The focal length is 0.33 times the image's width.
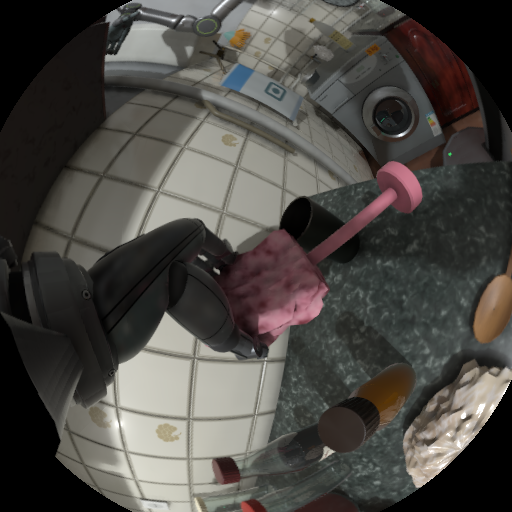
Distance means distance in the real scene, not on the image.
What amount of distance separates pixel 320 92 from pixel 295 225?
3.000 ft

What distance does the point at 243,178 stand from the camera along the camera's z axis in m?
0.41

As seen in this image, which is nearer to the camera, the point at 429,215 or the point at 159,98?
the point at 429,215

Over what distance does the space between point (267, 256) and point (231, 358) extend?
9.92 inches

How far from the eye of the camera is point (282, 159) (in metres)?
0.51

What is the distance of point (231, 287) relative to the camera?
15.8cm

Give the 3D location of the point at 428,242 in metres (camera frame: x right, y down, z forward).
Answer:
(0.240, -0.019, 0.151)

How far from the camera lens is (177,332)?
26.4 centimetres

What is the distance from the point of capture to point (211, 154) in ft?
1.26

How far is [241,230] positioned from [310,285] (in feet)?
0.84

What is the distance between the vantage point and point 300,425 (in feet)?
0.73

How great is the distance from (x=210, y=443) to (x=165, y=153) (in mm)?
694

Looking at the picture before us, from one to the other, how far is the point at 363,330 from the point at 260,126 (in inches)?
27.14

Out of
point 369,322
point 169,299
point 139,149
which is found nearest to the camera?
point 169,299

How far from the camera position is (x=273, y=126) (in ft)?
1.60

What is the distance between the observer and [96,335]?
0.03 meters

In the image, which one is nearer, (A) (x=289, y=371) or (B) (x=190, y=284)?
(B) (x=190, y=284)

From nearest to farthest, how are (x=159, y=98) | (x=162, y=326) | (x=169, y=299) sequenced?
1. (x=169, y=299)
2. (x=162, y=326)
3. (x=159, y=98)

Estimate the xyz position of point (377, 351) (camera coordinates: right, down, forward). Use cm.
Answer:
(17.8, 14.0, 17.9)

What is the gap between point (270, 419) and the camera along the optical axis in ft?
0.95

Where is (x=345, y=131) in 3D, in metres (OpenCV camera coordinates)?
(0.807, -1.122, 1.108)

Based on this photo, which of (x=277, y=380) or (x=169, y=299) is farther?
(x=277, y=380)

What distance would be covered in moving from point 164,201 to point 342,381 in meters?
0.47
